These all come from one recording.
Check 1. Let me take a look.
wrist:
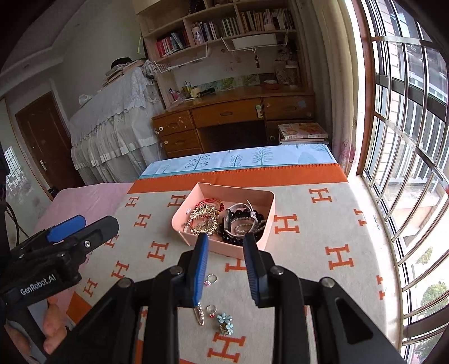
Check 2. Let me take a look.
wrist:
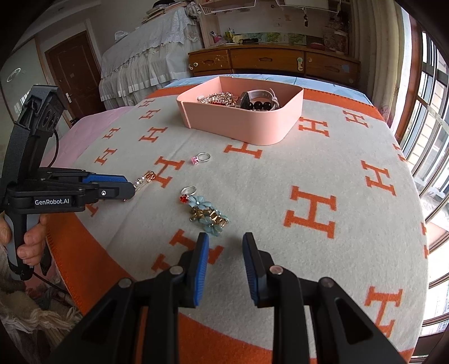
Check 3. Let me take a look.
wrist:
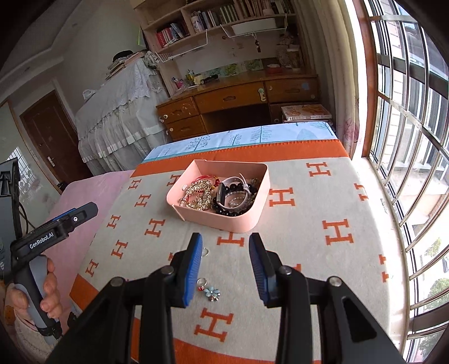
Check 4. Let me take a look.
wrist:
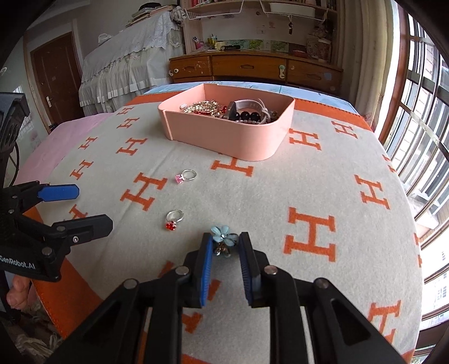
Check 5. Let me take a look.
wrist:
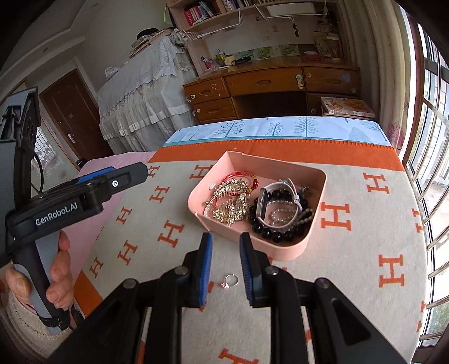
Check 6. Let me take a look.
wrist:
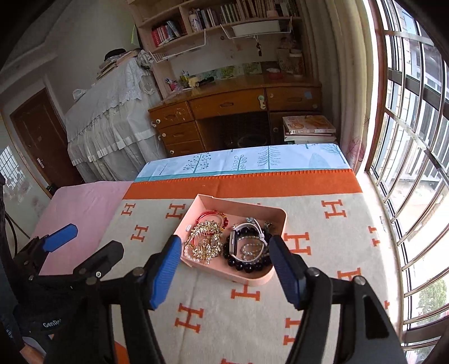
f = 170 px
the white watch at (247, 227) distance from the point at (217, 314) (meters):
0.160
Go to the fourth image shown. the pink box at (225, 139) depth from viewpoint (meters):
0.183
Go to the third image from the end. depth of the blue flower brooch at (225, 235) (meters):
0.125
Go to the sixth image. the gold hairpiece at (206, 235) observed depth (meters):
0.304
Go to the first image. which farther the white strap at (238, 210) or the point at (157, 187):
point at (157, 187)
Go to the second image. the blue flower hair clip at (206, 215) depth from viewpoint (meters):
0.141
